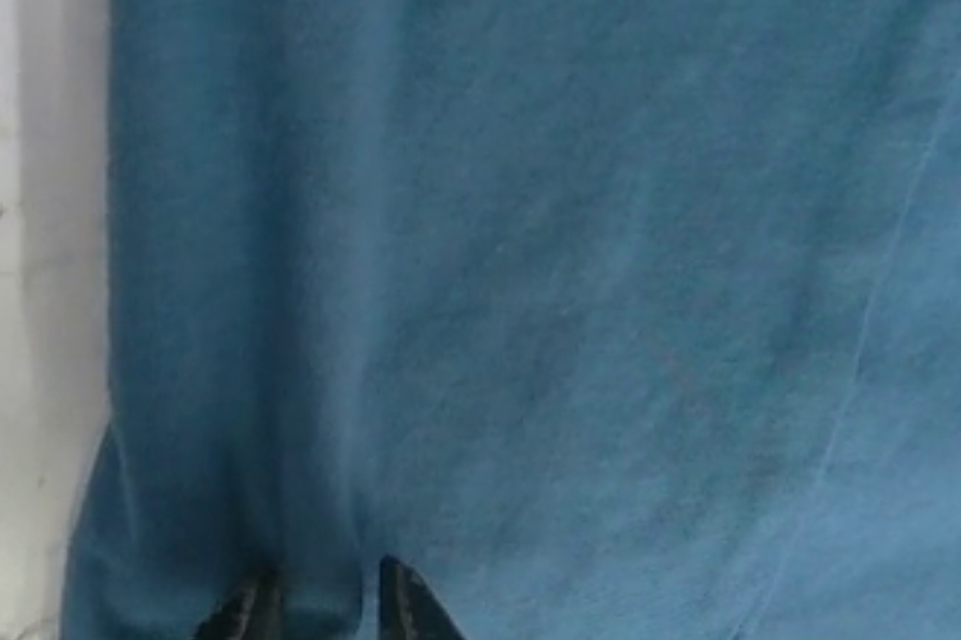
To line up with the cloth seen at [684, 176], the gripper must shift right.
The approach depth from the fingertips to the cloth is about 3.4 cm.
